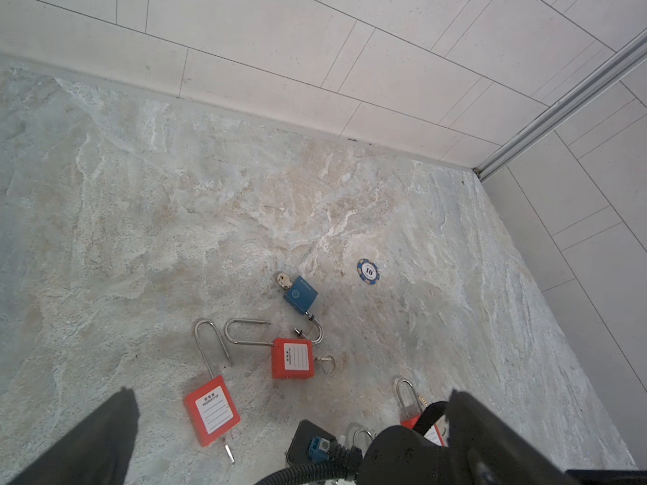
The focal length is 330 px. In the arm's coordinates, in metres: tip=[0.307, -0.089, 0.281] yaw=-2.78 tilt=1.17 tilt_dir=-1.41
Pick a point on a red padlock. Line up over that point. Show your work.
Red padlock: at (291, 351)
Going straight down, the gripper lands at: (156, 468)
Gap right in the picture ≈ 0.122 m
Gap up in the picture ≈ 0.102 m
Picture right, in the arm's axes = (cos(yaw), sin(yaw)) = (cos(-2.78), sin(-2.78)) = (-0.935, -0.354)
Picture up, in the arm's axes = (-sin(yaw), cos(yaw)) = (0.354, -0.935)
Move = gap right × picture right + gap up × picture up = 0.122 × (-0.935, -0.354) + 0.102 × (0.354, -0.935) = (-0.078, -0.139) m
New position = tip + move = (0.307, -0.089) + (-0.078, -0.139) = (0.229, -0.228) m
Length of the move = √((-0.078)² + (-0.139)²) = 0.159 m
Already lined up (within 0.02 m)? 0.159 ≥ 0.02, so no
